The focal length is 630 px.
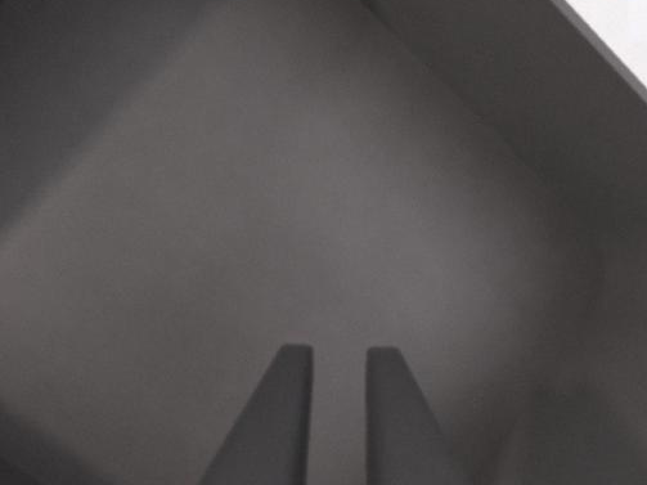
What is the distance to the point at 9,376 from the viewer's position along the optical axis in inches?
8.59

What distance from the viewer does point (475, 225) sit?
0.252 metres

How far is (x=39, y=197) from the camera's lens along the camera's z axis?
221 millimetres

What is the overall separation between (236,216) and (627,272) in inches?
6.19

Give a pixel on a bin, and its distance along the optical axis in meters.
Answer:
[327, 220], 0.240 meters

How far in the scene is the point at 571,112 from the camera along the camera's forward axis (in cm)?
20.5

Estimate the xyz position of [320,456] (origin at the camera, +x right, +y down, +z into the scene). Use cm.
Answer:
(-0.1, 8.2, 23.9)

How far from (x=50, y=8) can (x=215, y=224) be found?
91mm

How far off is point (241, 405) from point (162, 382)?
30 mm

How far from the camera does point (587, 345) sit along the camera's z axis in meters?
0.249

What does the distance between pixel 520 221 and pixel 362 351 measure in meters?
0.084

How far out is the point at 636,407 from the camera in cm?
20.3

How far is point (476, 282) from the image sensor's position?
0.826 feet

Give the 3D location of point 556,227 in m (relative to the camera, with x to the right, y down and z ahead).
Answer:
(0.097, -0.006, 0.259)

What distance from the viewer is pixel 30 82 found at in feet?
0.723
